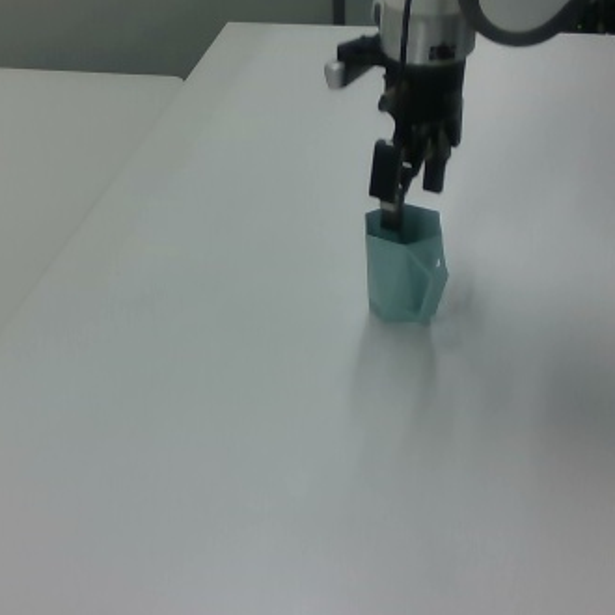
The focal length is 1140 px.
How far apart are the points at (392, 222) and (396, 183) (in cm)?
5.2
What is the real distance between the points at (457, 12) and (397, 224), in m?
0.219
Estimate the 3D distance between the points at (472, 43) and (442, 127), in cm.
9.6
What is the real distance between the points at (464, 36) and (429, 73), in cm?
5.2
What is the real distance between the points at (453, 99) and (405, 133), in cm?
5.4
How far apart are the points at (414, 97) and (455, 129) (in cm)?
11.8
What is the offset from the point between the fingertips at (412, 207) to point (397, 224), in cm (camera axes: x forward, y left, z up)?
-4.0, 2.4, -2.1
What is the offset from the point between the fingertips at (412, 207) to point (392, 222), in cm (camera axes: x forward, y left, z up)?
-4.5, 3.0, -2.0
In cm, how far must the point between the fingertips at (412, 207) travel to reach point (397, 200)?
6.1
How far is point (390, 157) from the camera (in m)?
1.087
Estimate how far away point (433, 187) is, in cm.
120.9
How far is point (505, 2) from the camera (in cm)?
90.7
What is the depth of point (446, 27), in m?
1.029
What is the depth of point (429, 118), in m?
1.086
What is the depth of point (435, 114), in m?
1.085
